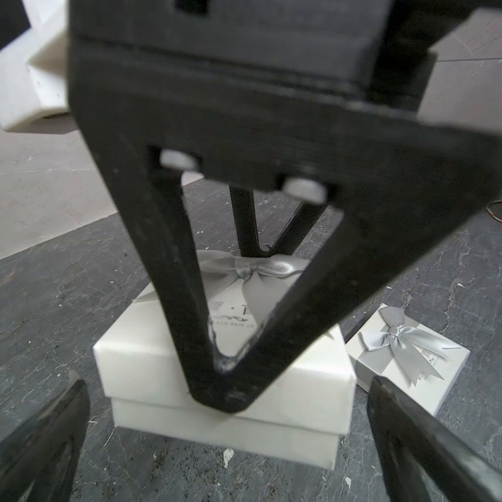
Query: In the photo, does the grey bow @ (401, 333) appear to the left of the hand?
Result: no
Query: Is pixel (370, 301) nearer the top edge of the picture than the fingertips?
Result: Yes.
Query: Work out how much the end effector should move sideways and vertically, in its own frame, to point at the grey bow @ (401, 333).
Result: You'd move 15.7 cm to the right and 9.8 cm down.
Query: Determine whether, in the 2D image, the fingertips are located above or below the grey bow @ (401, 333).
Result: The fingertips appear below the grey bow @ (401, 333) in the 2D image.
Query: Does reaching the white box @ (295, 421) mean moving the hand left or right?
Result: Hmm, right.
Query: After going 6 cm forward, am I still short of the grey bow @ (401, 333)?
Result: yes
